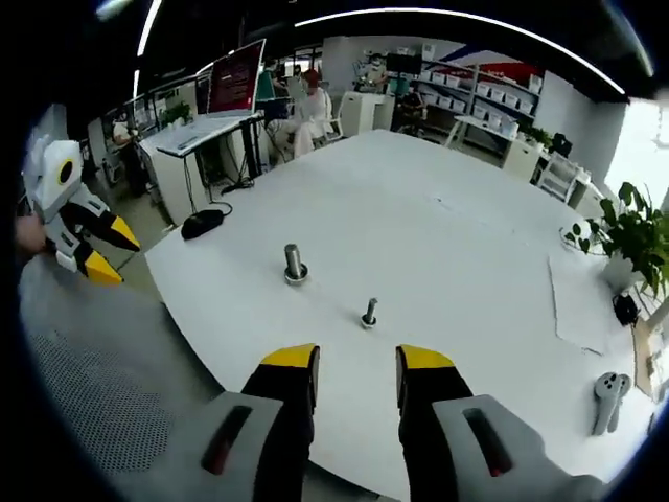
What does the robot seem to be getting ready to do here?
Pick up or handle small metal bolts
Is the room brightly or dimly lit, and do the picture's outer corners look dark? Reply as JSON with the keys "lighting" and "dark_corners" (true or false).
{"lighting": "bright", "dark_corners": true}
How much distance lies between the spot at pixel (295, 180) and the stud at (370, 313), point to point in m?
Just about 0.460 m.
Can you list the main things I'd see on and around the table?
Two metal bolts, gripper fingers, computer mouse, monitor, potted plant, white controller, shelves, people
